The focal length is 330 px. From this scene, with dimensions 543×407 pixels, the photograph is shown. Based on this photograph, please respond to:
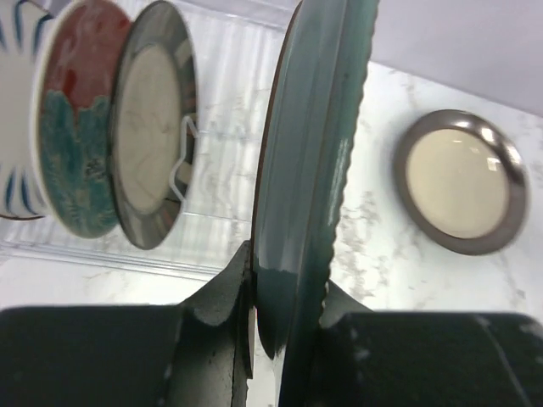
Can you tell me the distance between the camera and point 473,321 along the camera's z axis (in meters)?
0.034

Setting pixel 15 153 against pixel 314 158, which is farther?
pixel 15 153

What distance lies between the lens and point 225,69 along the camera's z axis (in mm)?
482

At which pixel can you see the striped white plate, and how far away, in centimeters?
(13, 127), 26.0 centimeters

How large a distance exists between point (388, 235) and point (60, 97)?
414 mm

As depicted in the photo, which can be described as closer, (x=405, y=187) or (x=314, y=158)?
(x=314, y=158)

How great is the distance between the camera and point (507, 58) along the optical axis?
1.572 feet

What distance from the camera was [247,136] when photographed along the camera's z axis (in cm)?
46.6

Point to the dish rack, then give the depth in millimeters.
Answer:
(182,161), 401 millimeters

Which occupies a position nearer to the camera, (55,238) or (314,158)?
(314,158)

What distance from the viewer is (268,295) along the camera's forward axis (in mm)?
87

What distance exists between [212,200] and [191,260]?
0.268 ft

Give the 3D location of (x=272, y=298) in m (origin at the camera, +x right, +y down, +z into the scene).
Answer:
(-0.001, 0.024, 0.085)

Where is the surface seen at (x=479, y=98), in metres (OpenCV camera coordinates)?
(0.350, -0.182, 0.565)

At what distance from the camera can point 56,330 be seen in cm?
3.3

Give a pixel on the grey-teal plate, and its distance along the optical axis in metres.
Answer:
(310, 170), 0.071 metres

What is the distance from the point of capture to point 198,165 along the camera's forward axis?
44.4 centimetres

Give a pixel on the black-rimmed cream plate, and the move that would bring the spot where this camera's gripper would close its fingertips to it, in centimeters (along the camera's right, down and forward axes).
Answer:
[153, 144], offset (-12.1, -7.9, 18.1)

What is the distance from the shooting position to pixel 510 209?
1.652ft

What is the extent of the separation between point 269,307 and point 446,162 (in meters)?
0.524

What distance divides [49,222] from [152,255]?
0.413ft
